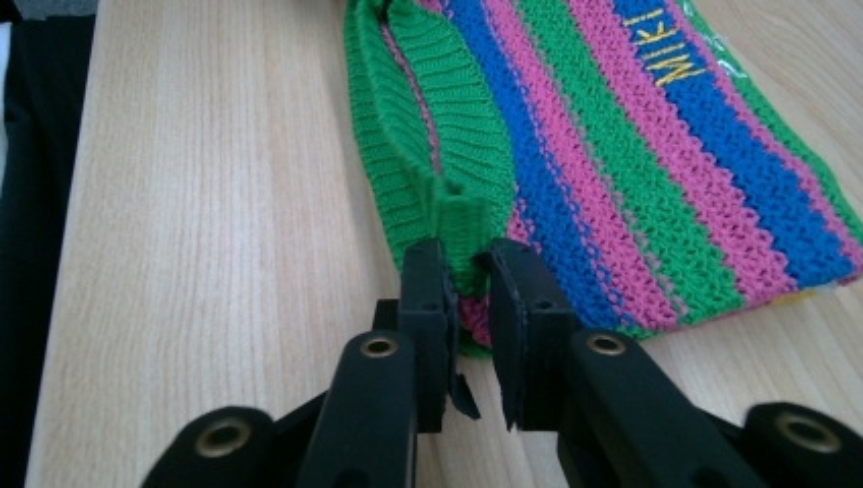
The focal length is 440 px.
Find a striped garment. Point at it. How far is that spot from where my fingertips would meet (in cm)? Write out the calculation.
Where the fingertips would meet: at (465, 277), depth ≈ 11.2 cm
Striped garment: at (570, 129), depth ≈ 13.8 cm
Forward = object depth - fingertip depth = 13.8 - 11.2 = 2.6 cm
Right of the fingertips ≈ 3.5 cm
Down from the fingertips ≈ -4.5 cm
Straight-line distance = sqrt(forward^2 + right^2 + down^2) = sqrt(2.6^2 + 3.5^2 + (-4.5)^2) = 6.3 cm
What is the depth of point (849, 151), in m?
0.17
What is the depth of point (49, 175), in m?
0.19
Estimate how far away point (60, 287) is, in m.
0.12
